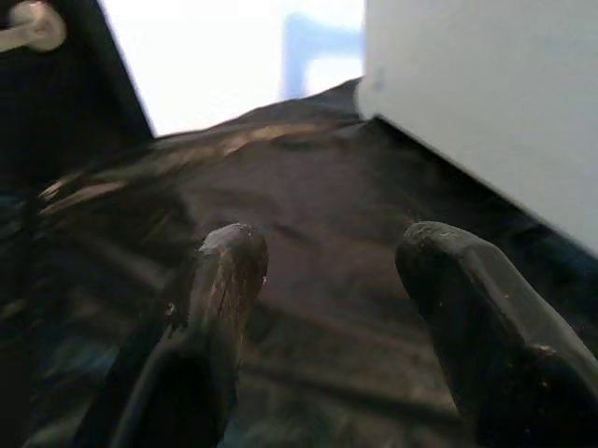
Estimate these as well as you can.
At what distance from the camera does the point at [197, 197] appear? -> 37.9 centimetres, roughly.
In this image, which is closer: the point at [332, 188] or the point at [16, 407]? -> That's the point at [16, 407].
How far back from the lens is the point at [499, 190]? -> That's 33.6 centimetres.
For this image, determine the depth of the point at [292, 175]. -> Approximately 39.7 centimetres.
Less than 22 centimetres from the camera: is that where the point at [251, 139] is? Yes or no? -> No
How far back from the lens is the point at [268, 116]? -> I'd estimate 50.4 centimetres.
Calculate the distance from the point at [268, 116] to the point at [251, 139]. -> Roughly 6.2 centimetres.
